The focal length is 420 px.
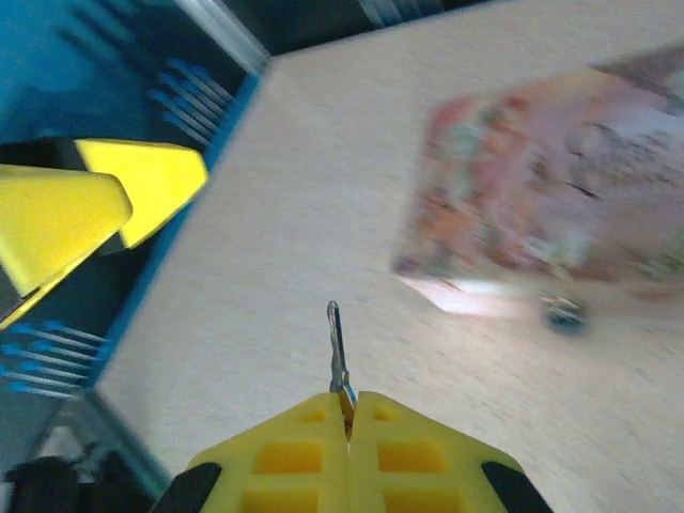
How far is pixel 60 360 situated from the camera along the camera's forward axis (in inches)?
28.80

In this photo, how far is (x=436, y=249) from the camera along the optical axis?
0.321 metres

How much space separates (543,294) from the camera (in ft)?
0.891

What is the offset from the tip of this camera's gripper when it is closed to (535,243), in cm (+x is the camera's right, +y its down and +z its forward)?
(12.7, -4.6, 18.5)

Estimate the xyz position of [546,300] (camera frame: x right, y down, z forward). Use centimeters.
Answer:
(13.8, 2.7, 28.2)

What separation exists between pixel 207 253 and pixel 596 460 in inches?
22.73

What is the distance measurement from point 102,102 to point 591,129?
0.753 metres

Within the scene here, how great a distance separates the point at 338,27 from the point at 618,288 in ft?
2.167

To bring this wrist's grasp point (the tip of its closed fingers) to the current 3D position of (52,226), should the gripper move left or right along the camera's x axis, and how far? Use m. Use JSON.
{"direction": "left", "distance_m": 0.084}

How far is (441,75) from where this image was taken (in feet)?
1.745

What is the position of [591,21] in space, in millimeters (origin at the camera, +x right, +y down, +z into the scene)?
(259, -249, 432)

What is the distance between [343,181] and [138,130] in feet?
1.490

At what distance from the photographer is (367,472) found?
0.061m

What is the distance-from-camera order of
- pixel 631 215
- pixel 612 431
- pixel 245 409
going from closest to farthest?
pixel 631 215 → pixel 612 431 → pixel 245 409

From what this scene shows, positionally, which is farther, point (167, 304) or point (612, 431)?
point (167, 304)

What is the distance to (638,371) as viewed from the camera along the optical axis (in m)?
0.285

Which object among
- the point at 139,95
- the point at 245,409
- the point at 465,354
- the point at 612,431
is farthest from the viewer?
the point at 139,95

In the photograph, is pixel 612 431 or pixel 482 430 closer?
pixel 612 431

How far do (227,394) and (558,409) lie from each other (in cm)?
37.0

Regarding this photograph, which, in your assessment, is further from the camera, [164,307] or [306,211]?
[164,307]

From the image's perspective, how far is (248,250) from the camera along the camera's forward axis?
0.615m

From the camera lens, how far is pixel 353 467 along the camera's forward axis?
0.062 meters

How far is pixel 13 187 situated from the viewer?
0.366 feet

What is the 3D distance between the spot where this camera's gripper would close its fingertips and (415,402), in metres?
0.298

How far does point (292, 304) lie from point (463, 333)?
22.2 cm

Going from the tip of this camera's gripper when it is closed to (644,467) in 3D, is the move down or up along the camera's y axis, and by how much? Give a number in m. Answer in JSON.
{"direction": "down", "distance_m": 0.097}

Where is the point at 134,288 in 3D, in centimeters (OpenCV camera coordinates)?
(-40.4, 5.2, 80.3)
